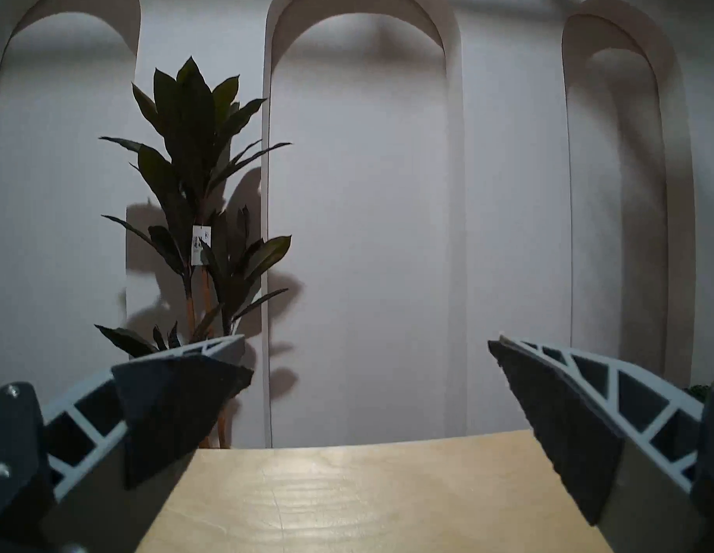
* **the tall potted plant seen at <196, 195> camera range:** 1198 millimetres.
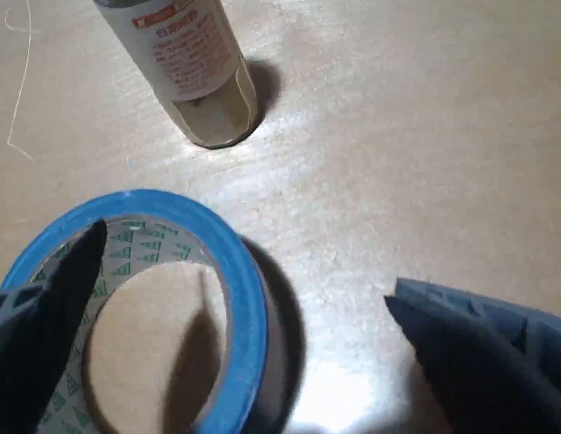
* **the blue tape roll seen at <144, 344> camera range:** 177 millimetres.
